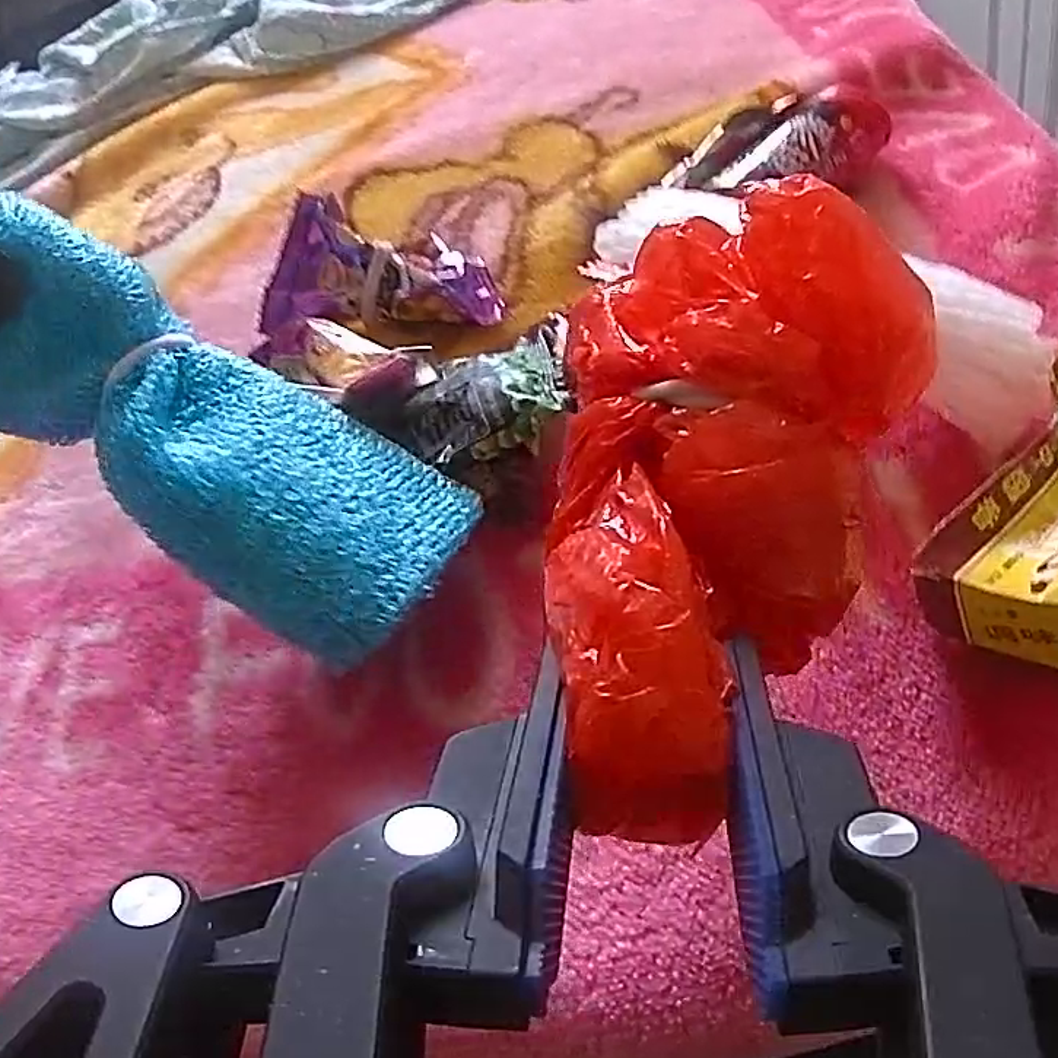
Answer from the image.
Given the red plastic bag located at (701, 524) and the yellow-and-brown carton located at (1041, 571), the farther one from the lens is the yellow-and-brown carton.
